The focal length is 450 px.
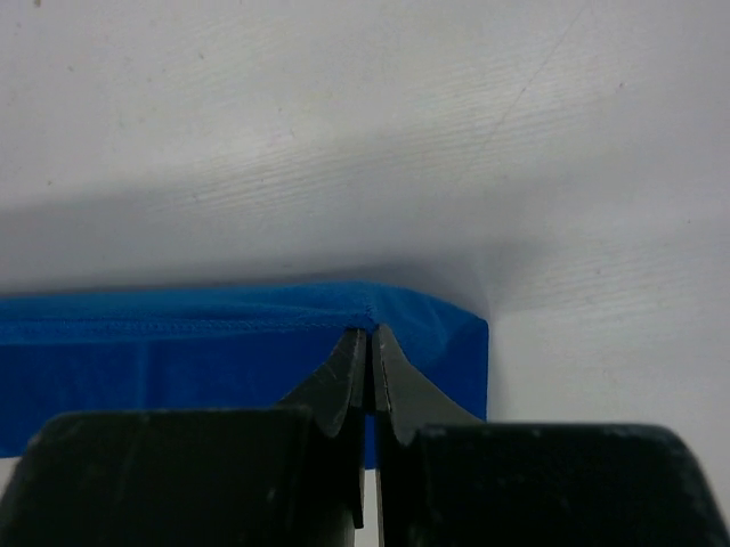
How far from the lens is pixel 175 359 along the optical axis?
284 millimetres

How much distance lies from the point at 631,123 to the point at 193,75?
266mm

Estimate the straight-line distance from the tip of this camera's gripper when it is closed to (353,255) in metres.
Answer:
0.150

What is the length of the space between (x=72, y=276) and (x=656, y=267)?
42.1 centimetres

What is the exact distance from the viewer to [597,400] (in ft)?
0.911

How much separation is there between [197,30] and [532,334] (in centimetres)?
28.6

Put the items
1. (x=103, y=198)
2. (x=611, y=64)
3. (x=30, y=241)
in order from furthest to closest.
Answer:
(x=30, y=241) > (x=103, y=198) > (x=611, y=64)

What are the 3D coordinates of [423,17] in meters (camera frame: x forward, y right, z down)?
(0.248, 0.028, -0.147)

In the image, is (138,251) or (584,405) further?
(138,251)

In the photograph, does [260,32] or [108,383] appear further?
[108,383]

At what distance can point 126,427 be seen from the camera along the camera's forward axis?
1.32 inches

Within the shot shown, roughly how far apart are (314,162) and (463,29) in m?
0.115

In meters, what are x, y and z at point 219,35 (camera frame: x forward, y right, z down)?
(0.280, -0.098, -0.155)

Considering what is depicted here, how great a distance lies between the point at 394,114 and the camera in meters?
0.265

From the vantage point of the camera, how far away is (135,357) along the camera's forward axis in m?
0.288

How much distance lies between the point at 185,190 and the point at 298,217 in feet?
0.287

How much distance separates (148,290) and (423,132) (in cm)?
23.9

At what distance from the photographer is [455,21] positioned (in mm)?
244

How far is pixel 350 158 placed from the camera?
10.98 inches

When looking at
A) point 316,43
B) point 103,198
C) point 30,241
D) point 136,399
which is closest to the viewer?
point 316,43

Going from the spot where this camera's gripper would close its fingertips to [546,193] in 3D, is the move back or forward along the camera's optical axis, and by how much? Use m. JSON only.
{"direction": "forward", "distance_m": 0.105}

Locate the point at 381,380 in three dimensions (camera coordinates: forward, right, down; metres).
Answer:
(0.096, 0.002, 0.021)

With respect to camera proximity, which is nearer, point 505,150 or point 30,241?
point 505,150

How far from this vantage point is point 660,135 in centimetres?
23.3

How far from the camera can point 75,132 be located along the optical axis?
0.327 metres

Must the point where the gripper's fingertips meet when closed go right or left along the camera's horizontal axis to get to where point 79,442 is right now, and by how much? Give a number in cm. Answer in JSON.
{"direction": "left", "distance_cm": 2.0}

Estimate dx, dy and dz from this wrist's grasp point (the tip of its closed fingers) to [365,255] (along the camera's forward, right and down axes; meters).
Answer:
(0.143, -0.004, -0.034)
